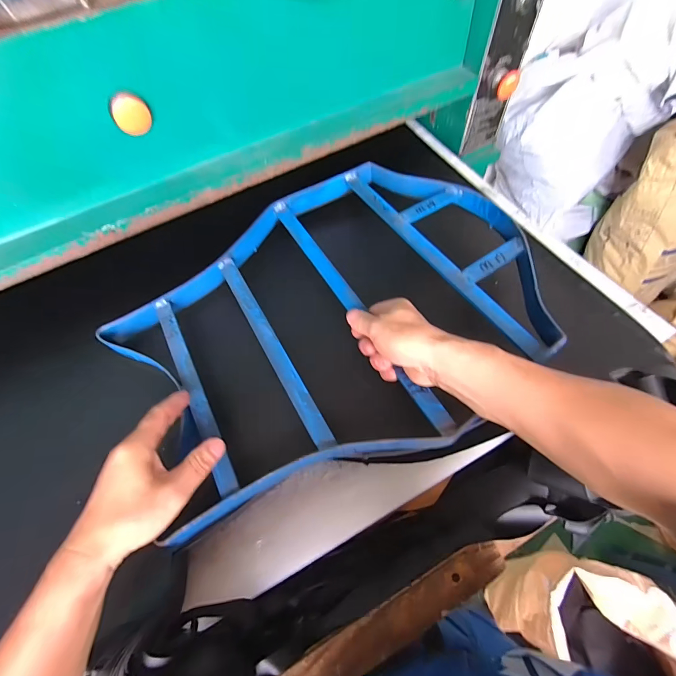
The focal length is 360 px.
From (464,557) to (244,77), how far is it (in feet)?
2.177

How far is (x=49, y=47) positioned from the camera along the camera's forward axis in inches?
13.99

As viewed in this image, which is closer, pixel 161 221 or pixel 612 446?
pixel 612 446

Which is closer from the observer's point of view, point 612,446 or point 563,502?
point 612,446

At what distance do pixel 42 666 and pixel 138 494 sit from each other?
108mm

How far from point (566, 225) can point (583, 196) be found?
0.388 ft

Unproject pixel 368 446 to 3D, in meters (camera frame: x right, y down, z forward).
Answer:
(0.030, 0.108, 0.355)

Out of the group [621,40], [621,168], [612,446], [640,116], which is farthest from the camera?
[621,168]

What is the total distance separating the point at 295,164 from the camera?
517 millimetres

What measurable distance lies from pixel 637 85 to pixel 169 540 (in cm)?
164.8

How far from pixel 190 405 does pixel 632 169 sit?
73.38 inches

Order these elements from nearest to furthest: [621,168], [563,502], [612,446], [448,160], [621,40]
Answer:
[612,446], [563,502], [448,160], [621,40], [621,168]

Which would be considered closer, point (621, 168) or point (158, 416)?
point (158, 416)

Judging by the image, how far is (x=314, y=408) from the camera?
374mm

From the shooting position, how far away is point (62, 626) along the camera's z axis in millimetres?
241

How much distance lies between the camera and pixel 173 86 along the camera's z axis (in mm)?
462

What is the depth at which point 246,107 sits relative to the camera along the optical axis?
536 millimetres

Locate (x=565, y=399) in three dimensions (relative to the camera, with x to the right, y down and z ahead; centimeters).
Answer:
(17.4, 4.7, 27.1)

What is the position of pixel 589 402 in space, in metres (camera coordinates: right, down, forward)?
(0.185, 0.047, 0.261)

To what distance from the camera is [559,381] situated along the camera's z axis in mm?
281

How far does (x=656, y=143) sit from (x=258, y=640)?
4.918 ft

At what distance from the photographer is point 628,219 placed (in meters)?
1.196

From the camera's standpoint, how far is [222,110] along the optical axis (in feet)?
1.719
